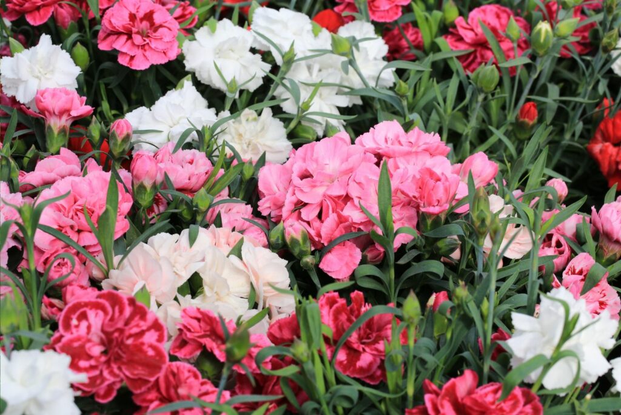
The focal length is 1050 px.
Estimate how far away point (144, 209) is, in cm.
58.2
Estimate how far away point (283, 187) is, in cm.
60.2
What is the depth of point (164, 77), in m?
0.75
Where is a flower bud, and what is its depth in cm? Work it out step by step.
Pixel: (120, 138)
Edge pixels: (118, 158), (122, 119)
Size in the image = √((122 - 118)² + (158 - 119)²) = 39 px
True size ≈ 2.2 cm
Distance from the camera = focal length × true size / size in the image = 1050 × 2.2 / 39 = 59.2 cm
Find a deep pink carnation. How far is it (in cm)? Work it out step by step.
Pixel: (111, 343)
Edge pixels: (60, 315), (161, 372)
Size in the image = √((161 - 60)² + (372 - 315)²) = 116 px
True size ≈ 5.2 cm
Distance from the camera = focal length × true size / size in the image = 1050 × 5.2 / 116 = 47.1 cm
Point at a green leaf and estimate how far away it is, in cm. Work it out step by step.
Pixel: (521, 373)
Edge pixels: (499, 399), (544, 355)
Size in the image = √((544 - 499)² + (399 - 355)²) = 63 px
True size ≈ 2.8 cm
Distance from the camera = focal length × true size / size in the image = 1050 × 2.8 / 63 = 46.7 cm
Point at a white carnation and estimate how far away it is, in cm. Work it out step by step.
Pixel: (171, 118)
Edge pixels: (131, 136), (207, 102)
Size in the image = √((207 - 131)² + (136 - 102)²) = 83 px
True size ≈ 5.2 cm
Distance from the camera = focal length × true size / size in the image = 1050 × 5.2 / 83 = 65.8 cm
